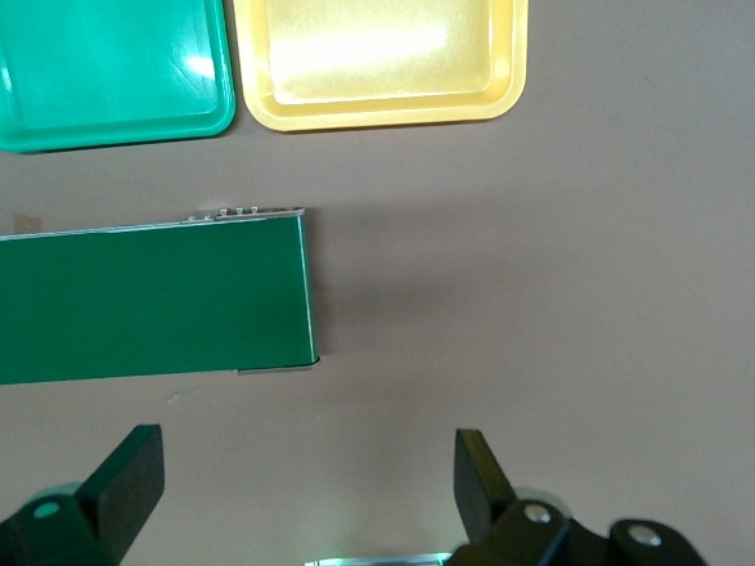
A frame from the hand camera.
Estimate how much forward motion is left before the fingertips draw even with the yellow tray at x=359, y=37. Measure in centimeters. 34.5 centimeters ahead.
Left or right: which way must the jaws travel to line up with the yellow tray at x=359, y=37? Looks like right.
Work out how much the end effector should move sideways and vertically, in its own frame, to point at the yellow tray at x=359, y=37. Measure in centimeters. It's 2.6 centimeters right and 23.6 centimeters up in the gripper's frame.
